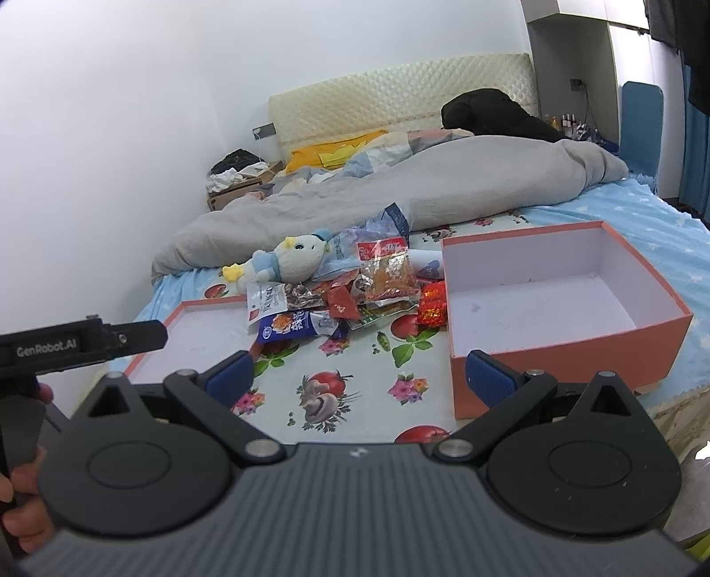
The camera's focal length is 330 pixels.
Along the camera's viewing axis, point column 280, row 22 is 1.75 m out.
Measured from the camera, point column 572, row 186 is 0.84 m away.
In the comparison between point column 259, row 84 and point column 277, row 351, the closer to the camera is point column 277, row 351.
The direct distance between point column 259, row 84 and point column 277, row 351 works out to 2.15 m.
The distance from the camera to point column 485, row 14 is 1.57 m.
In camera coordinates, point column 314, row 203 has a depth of 1.03 m.
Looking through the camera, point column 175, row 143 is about 1.66 m away.
